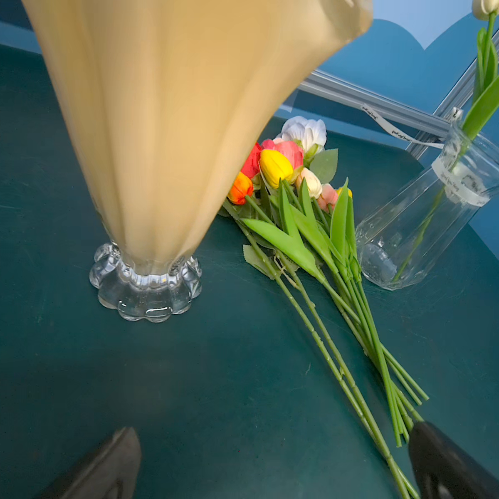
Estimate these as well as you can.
**In the wrist image, what vertical offset does the yellow tulip at column 276, row 167 have from the end effector's pointing axis?
A) 1.5 in up B) 1.5 in down**
A)

**Along the approach axis, how far is the yellow tulip at column 276, row 167 ahead of the jaws?
A) 38.6 in B) 5.5 in C) 10.6 in D) 20.2 in**
C)

